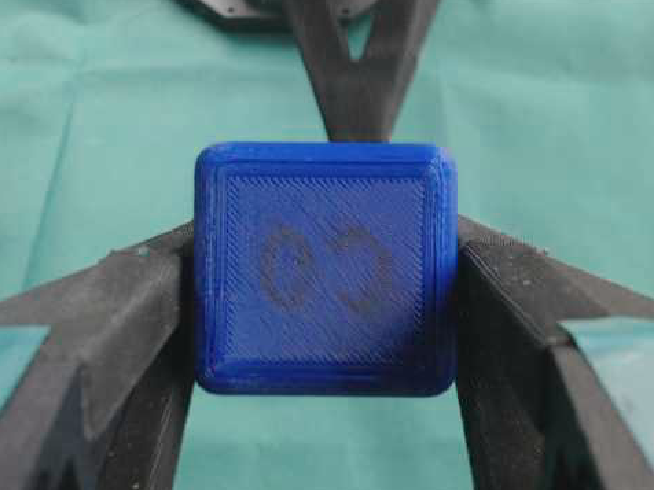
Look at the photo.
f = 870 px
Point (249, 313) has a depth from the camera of 15 cm.
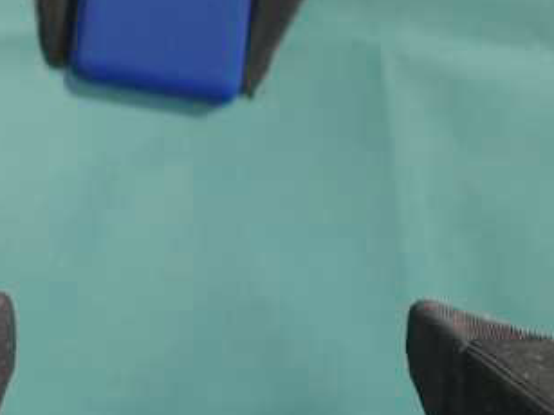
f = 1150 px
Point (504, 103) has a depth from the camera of 58 cm.
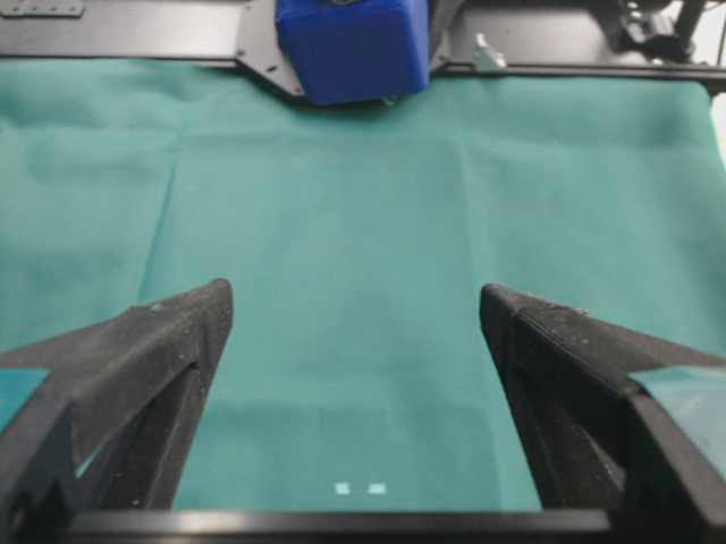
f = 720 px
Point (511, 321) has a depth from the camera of 14 cm.
